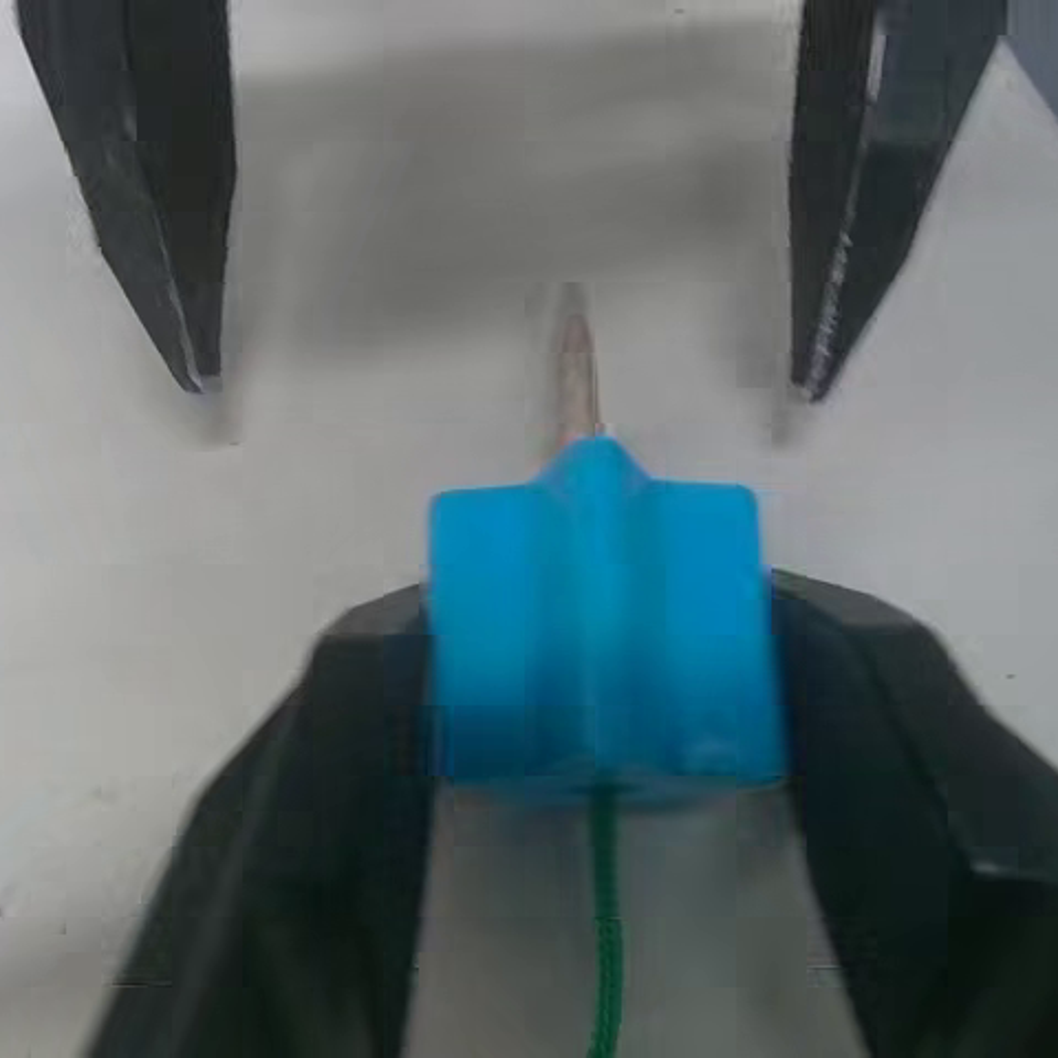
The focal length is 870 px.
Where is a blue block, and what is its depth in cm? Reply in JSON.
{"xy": [600, 594], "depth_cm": 7.7}
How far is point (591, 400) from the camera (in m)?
0.110
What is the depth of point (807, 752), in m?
0.080
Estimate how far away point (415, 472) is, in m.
0.110
